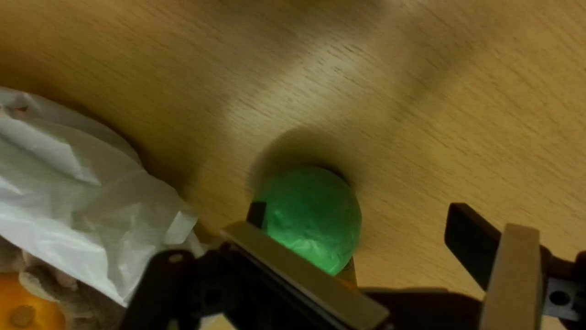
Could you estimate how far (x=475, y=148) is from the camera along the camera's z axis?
0.226 meters

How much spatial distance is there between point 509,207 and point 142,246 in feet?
0.849

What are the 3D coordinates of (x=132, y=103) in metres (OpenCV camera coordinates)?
(-0.111, -0.043, 0.230)

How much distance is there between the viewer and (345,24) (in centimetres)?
18.6

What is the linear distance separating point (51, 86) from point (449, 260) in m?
0.341

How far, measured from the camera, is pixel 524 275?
3.61 inches

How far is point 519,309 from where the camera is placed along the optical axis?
0.075 metres

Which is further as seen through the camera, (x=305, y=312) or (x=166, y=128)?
(x=166, y=128)

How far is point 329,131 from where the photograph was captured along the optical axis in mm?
230

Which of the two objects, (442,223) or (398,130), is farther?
(442,223)

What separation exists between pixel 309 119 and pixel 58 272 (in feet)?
0.629

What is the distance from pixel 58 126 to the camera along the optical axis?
0.651 feet

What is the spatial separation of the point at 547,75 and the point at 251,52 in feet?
0.562

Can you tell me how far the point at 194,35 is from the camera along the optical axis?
0.198m

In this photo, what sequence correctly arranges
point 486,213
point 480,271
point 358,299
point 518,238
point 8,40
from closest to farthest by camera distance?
1. point 358,299
2. point 518,238
3. point 480,271
4. point 8,40
5. point 486,213

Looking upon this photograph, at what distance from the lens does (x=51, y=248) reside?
0.561ft

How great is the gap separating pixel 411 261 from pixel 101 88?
0.940 ft

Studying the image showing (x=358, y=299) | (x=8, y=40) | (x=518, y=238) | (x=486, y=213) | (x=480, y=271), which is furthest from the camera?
(x=486, y=213)

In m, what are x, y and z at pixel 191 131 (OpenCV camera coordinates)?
(-0.074, -0.025, 0.240)

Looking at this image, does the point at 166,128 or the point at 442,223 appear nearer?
the point at 166,128

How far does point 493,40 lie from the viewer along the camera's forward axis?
183 mm

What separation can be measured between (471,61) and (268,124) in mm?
128

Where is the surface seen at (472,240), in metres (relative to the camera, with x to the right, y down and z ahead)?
(0.074, 0.031, 0.140)
